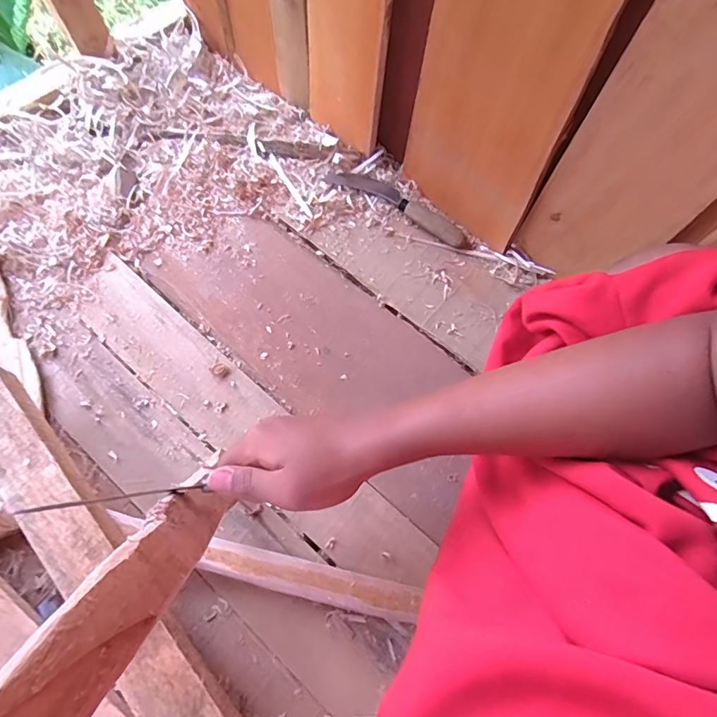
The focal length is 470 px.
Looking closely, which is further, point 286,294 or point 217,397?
point 286,294

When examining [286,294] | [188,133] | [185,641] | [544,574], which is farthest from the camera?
[188,133]

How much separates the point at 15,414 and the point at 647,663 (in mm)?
520

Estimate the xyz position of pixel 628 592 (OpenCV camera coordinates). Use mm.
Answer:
(166, 144, 287)

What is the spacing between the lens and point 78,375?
21.01 inches

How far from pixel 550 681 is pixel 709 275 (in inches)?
11.64

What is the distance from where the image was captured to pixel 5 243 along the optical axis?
56.6cm

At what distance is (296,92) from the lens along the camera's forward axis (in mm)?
664

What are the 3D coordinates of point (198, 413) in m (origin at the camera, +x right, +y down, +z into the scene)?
(-0.180, 0.062, 0.526)

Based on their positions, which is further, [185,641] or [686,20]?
[185,641]

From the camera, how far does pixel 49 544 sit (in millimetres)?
391

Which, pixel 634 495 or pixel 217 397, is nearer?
pixel 634 495

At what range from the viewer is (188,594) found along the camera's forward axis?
17.97 inches

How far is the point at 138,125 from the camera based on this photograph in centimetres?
65.5

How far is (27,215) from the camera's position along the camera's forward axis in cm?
57.8

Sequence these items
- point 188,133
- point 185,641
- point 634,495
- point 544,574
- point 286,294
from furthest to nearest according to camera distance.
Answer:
point 188,133 → point 286,294 → point 185,641 → point 544,574 → point 634,495

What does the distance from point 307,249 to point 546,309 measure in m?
0.33

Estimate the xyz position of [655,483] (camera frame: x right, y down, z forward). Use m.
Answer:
(0.205, 0.086, 0.322)

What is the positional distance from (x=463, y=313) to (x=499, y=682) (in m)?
0.40

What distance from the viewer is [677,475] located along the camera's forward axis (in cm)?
31.9

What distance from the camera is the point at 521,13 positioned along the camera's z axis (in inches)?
15.84

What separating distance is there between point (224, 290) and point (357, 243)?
0.595 ft

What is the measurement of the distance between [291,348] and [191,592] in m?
0.27
